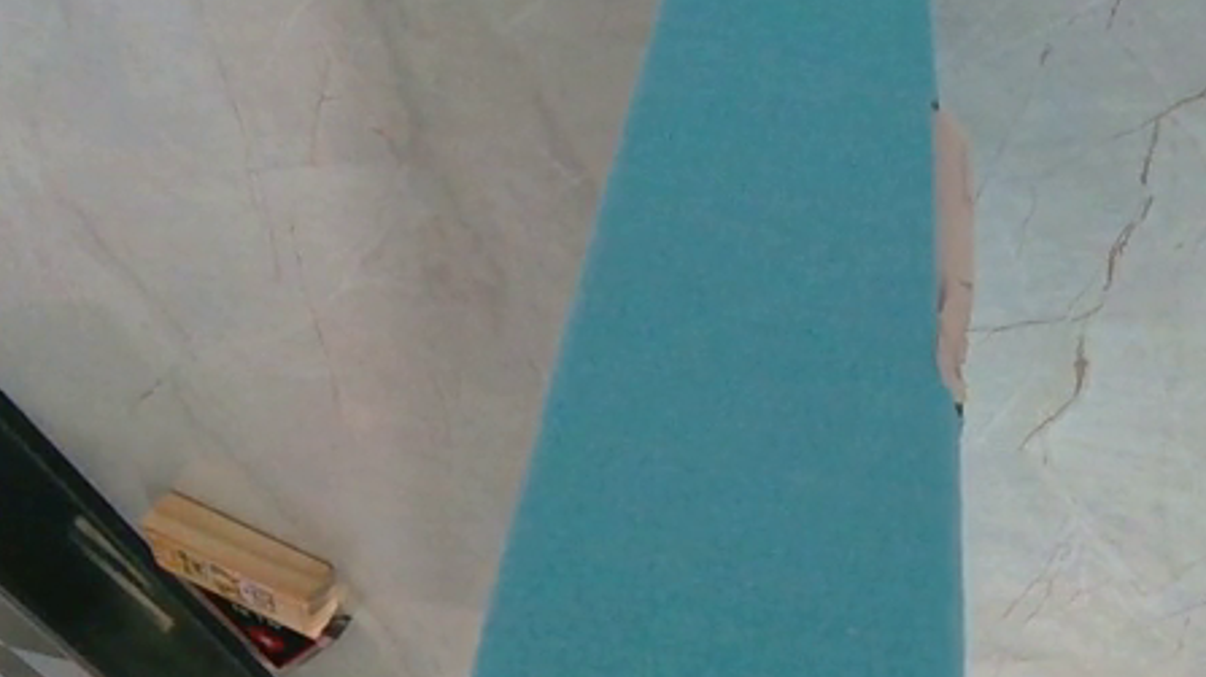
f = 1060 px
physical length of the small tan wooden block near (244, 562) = 6.8 centimetres.
